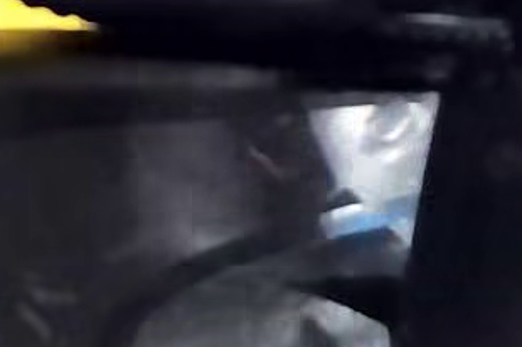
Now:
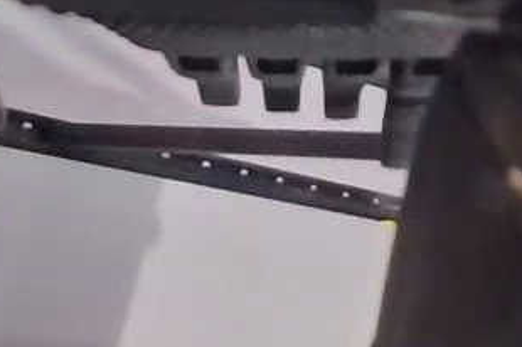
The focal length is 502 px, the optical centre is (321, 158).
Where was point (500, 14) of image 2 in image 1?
on the gripper
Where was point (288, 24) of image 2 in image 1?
on the gripper
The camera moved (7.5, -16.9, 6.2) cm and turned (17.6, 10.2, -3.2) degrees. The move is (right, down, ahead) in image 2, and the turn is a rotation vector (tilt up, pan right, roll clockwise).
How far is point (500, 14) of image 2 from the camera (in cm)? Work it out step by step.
Same point in image 1: it moves with the camera, so can't triangulate
Depth by eye ≈ 5.5 cm
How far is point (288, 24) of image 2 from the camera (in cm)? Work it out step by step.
Same point in image 1: it moves with the camera, so can't triangulate
Depth by eye ≈ 5.9 cm
